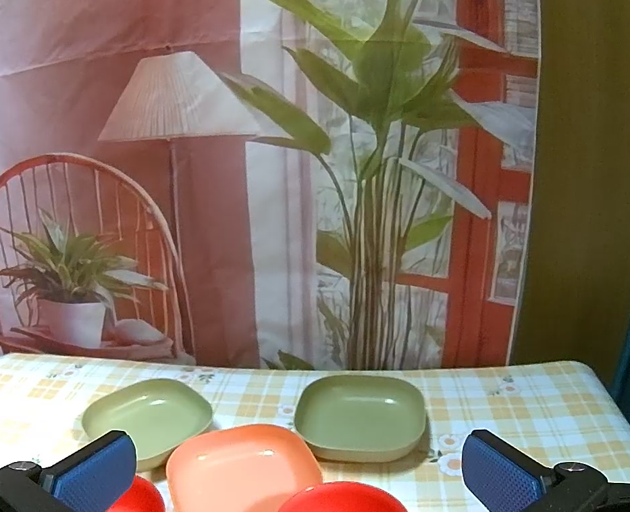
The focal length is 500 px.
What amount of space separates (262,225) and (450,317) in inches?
11.82

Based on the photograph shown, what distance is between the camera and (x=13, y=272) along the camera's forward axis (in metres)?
0.798

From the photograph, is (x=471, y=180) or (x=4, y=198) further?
(x=4, y=198)

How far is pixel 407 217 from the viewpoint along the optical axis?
683 millimetres

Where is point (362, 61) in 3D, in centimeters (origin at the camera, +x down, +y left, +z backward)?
(-25.0, -6.2, -62.1)

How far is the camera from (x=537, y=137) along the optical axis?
0.623 meters

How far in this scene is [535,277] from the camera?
692 mm

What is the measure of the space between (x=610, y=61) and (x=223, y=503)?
0.732 metres

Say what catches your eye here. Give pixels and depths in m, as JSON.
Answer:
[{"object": "orange square plastic plate", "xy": [245, 472], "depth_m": 0.493}, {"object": "checked tablecloth-covered table", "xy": [525, 418], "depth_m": 0.566}]

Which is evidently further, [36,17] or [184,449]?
[36,17]

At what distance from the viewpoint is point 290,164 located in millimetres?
680

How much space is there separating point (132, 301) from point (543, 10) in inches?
29.38

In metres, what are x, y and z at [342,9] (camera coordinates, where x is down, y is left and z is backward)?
(-0.317, -0.037, -0.600)

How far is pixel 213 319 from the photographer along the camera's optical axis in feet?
2.571

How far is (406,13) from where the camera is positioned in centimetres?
59.2

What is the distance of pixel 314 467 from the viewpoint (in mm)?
472

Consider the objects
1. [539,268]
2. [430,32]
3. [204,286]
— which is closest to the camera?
[430,32]

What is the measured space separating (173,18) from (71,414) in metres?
0.545
